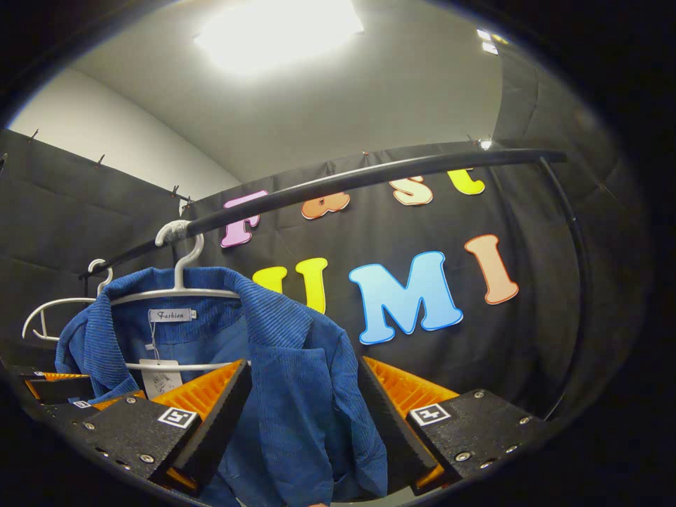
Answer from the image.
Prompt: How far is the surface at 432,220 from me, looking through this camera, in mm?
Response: 890mm

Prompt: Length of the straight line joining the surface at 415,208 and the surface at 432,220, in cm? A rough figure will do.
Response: 10cm

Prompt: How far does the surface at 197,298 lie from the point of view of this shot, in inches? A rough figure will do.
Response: 9in

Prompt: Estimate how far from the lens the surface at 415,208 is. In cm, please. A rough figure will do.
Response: 93cm

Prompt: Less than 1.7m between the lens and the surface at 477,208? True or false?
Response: true

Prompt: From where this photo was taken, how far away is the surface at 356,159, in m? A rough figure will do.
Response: 1.16m

